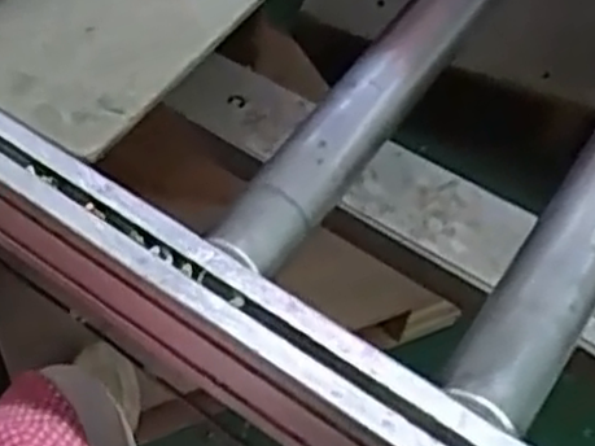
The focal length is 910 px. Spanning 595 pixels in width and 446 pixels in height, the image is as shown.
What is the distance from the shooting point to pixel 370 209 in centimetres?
83.7

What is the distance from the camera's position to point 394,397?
473 millimetres

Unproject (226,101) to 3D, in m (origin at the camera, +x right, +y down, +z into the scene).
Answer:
(-0.071, -0.116, 0.879)

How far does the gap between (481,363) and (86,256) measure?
0.713ft

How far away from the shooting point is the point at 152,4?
60.3 centimetres

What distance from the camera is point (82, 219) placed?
1.638 feet

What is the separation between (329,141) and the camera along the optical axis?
0.579m

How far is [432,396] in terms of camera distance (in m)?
0.475

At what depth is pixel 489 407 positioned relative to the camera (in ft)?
1.620

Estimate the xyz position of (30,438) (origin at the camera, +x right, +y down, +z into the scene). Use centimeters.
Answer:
(-17.3, 14.0, 57.1)

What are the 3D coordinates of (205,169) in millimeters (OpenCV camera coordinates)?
(-92, -52, 882)

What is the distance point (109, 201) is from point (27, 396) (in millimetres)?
188

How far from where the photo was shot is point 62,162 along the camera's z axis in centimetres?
52.1

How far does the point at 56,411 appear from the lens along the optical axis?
23.39 inches
